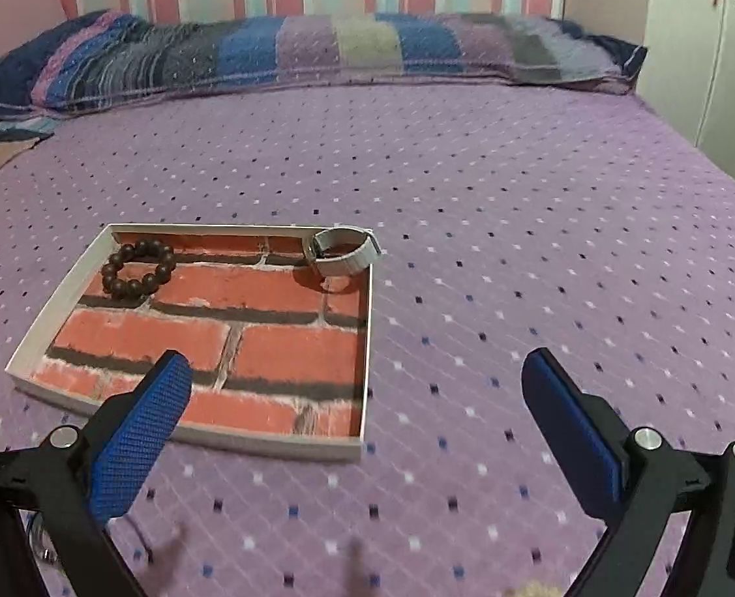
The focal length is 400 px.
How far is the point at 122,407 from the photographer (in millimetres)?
80

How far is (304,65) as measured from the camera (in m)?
0.877

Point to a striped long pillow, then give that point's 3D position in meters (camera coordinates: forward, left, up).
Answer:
[300, 51], at (0.868, 0.166, 0.617)

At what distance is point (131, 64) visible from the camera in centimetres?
85.7

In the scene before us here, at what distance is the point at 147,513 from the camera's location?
227 millimetres

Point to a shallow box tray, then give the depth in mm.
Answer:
(52, 314), 326 mm

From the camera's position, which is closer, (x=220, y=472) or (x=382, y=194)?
(x=220, y=472)

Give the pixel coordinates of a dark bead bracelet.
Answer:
[139, 270]

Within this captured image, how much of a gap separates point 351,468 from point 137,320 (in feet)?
0.828

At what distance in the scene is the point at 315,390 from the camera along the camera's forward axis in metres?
0.316

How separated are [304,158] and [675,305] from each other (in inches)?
22.32

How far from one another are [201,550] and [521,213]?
1.651 feet

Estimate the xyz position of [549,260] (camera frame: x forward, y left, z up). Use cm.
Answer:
(43.1, -21.0, 3.9)

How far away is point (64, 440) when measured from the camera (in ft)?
0.209

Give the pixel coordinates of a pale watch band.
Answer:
(344, 249)

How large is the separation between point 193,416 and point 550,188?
54.7 cm

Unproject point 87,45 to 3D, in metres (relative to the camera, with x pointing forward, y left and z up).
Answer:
(0.916, 0.961, 0.823)

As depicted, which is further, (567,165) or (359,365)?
(567,165)

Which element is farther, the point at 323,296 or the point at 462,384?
the point at 323,296

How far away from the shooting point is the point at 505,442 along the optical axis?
281mm

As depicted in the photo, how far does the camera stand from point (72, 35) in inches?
36.21
